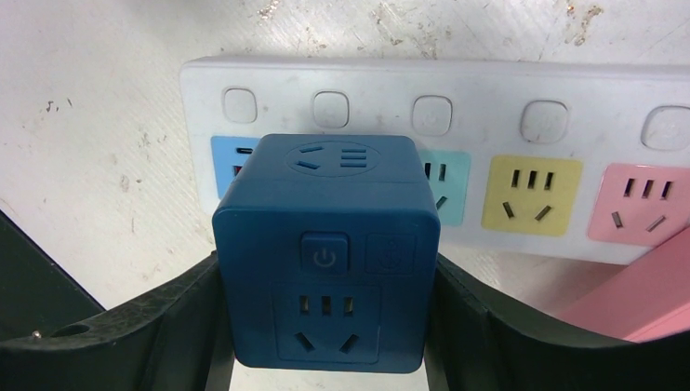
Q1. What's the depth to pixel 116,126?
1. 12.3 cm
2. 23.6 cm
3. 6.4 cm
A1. 2. 23.6 cm

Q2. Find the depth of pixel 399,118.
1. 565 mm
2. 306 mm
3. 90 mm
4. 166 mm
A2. 4. 166 mm

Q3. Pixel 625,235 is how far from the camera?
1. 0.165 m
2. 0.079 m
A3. 1. 0.165 m

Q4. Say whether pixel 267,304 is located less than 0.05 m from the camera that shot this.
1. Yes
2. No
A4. 2. No

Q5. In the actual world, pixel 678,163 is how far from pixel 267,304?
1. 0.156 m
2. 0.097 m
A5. 1. 0.156 m

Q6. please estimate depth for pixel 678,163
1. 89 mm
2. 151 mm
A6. 2. 151 mm

